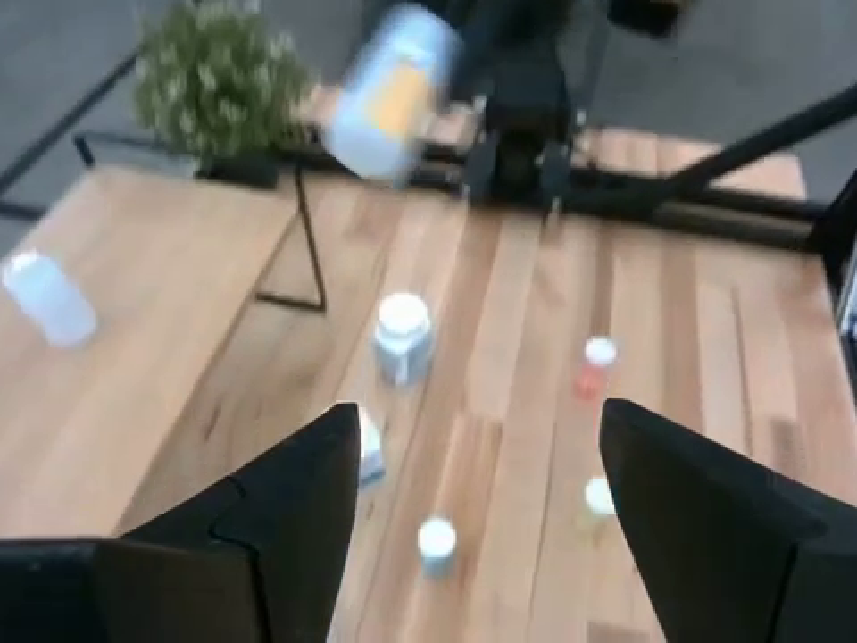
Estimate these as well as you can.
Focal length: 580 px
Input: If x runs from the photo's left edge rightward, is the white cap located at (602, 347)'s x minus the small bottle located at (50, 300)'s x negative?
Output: No
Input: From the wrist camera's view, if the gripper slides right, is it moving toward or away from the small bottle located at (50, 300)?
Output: Away from
